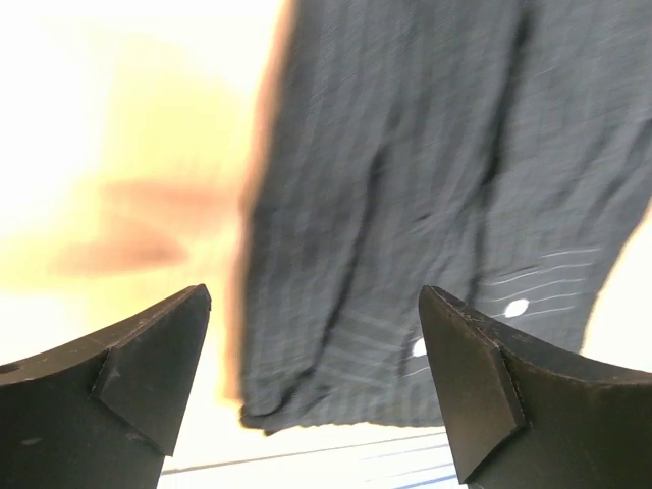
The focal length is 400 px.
How much does the wrist need to advance for the fingertips to be even with the shirt seen at x=428, y=173? Tell me briefly.
Answer:
5.9 centimetres ahead.
